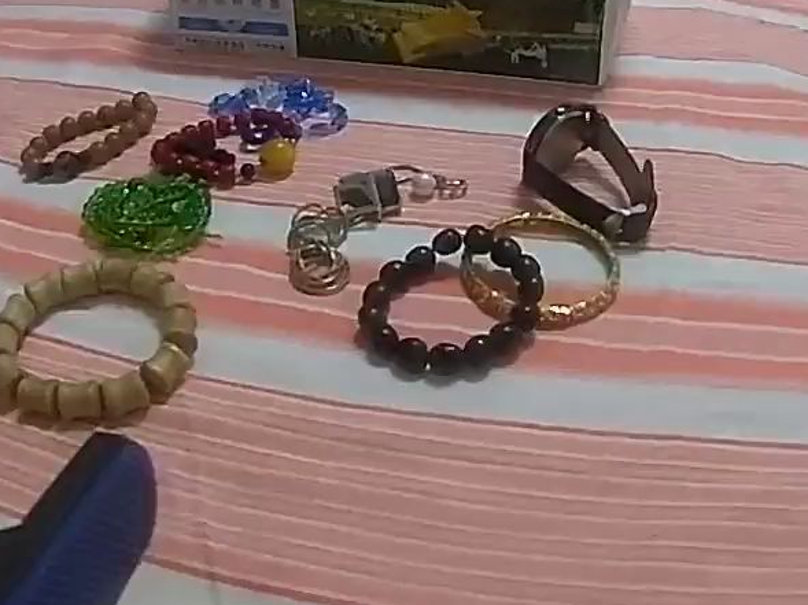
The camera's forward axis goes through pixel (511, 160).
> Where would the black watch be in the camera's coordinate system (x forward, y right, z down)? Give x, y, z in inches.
(15.9, 1.3, -1.0)
